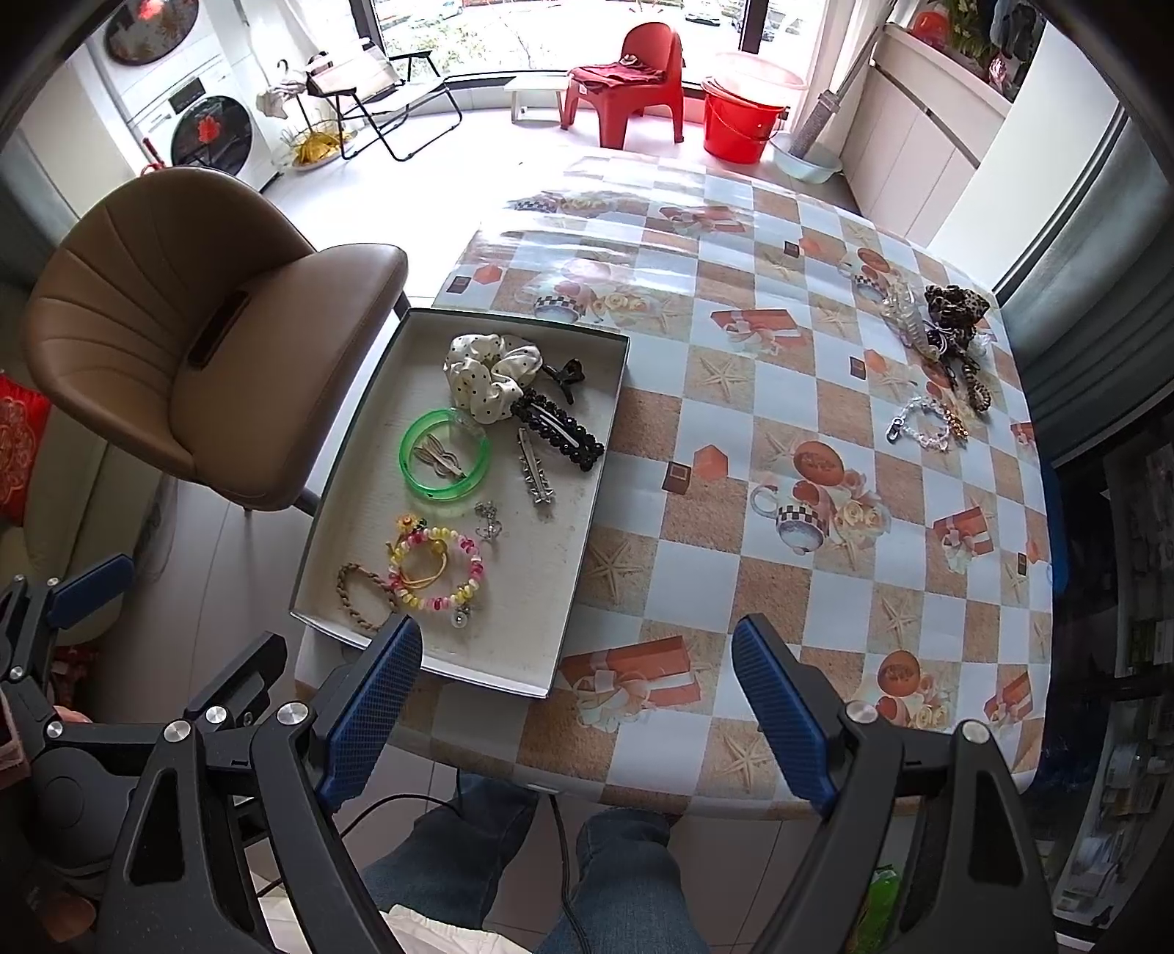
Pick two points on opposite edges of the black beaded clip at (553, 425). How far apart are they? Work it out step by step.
Physical size: about 8.0 cm
Opposite edges: (519, 398), (597, 459)
Apparent size = sqrt((597 - 519)^2 + (459 - 398)^2) = 99 px
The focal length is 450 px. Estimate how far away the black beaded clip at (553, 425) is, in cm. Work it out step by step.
Distance = focal length * physical size / apparent size = 450 * 8.0 / 99 = 36.4 cm
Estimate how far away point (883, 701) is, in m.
0.291
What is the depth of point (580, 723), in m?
0.297
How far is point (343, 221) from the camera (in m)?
1.305
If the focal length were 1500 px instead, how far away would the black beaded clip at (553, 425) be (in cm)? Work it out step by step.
Distance = focal length * physical size / apparent size = 1500 * 8.0 / 99 = 121.2 cm
